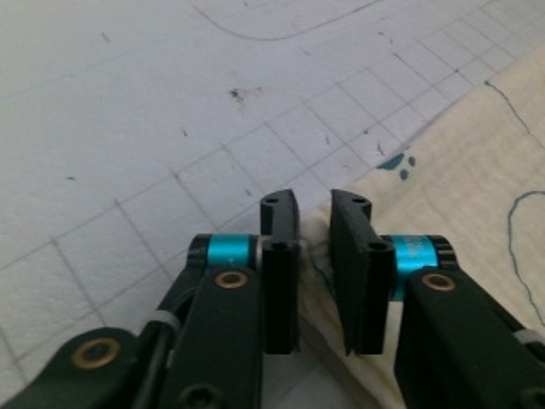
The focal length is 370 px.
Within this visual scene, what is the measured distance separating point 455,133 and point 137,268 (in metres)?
0.116

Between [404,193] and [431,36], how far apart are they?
0.115m

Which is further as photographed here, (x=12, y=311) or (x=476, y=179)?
(x=476, y=179)

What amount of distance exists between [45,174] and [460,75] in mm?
177

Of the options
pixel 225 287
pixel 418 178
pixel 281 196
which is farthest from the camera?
pixel 418 178

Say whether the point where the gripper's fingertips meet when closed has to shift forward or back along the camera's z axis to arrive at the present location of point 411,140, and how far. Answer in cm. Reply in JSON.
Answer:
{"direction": "forward", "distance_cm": 3.1}

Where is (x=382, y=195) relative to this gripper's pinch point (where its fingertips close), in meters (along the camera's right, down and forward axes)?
(0.022, -0.010, -0.003)

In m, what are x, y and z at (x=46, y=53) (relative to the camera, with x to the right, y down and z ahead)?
(-0.084, -0.056, 0.138)

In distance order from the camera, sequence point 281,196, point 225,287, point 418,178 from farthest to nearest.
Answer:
1. point 418,178
2. point 281,196
3. point 225,287

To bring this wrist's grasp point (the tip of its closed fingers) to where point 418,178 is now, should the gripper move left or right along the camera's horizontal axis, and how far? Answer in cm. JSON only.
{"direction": "right", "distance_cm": 3.5}

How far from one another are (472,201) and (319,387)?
0.073m

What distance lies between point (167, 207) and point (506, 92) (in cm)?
15.3

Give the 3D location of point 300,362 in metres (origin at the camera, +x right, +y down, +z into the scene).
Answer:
(0.008, 0.042, 0.099)

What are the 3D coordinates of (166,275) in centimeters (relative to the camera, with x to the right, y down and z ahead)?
(-3.0, 2.0, 10.5)

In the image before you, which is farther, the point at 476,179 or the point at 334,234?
the point at 476,179

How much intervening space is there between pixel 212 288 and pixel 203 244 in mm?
17

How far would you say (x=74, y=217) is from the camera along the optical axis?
0.109 meters

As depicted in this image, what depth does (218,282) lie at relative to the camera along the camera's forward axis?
0.066 metres

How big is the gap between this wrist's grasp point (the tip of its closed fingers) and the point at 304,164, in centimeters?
2.8

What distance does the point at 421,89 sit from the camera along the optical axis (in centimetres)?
16.3

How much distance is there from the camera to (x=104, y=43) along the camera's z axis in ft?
0.477

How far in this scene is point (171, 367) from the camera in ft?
0.159

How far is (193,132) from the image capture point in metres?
0.131

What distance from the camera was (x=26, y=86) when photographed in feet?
0.423

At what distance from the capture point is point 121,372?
5.1 cm

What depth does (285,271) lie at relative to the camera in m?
0.072

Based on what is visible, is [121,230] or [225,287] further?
[121,230]
